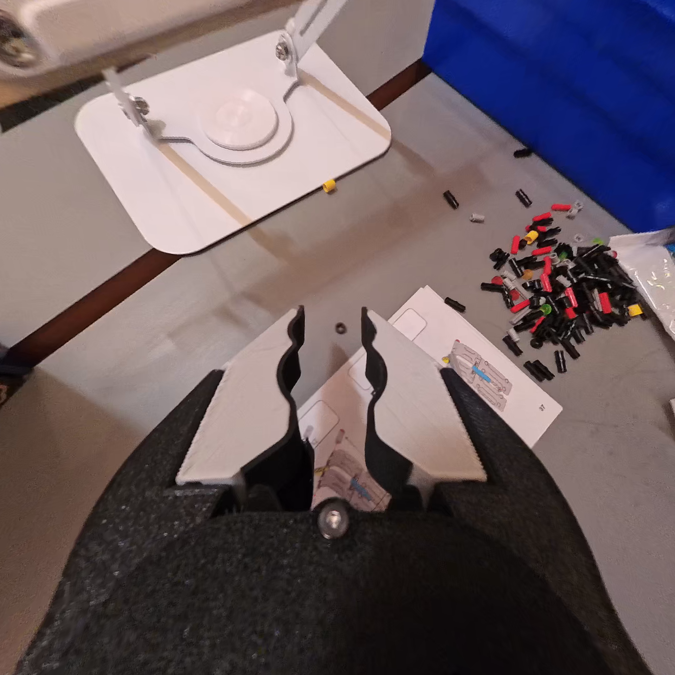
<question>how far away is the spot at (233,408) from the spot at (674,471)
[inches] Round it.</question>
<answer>about 12 in</answer>
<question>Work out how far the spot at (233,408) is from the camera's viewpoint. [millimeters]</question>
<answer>about 79 mm</answer>
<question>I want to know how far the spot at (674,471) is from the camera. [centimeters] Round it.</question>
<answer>about 20 cm</answer>
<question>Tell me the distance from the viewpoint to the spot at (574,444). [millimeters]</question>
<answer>about 197 mm</answer>
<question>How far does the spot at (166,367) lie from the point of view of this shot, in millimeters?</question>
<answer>about 189 mm</answer>
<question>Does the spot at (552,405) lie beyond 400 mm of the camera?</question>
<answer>no</answer>
